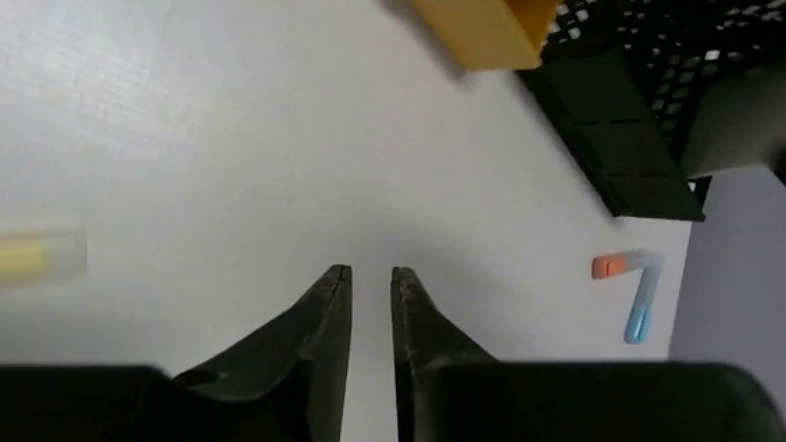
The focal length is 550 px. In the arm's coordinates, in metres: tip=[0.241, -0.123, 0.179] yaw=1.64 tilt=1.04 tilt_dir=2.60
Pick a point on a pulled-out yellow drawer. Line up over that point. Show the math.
Pulled-out yellow drawer: pixel (492, 15)
Where the gripper would land: (141, 224)
Offset right in the image ≈ 0.205 m
Offset up in the image ≈ 0.126 m
Image right, in the arm's axes = (cos(yaw), sin(yaw)) = (cos(1.64), sin(1.64)) = (-0.069, 0.998)
Image up, in the arm's axes = (-sin(yaw), cos(yaw)) = (-0.998, -0.069)
Move = offset right × image right + offset up × image up = 0.205 × (-0.069, 0.998) + 0.126 × (-0.998, -0.069) = (-0.140, 0.196) m
New position = tip + move = (0.241, -0.123) + (-0.140, 0.196) = (0.101, 0.073) m
Distance to move = √((-0.140)² + 0.196²) = 0.241 m
Lined up already (within 0.02 m)? 0.241 ≥ 0.02, so no
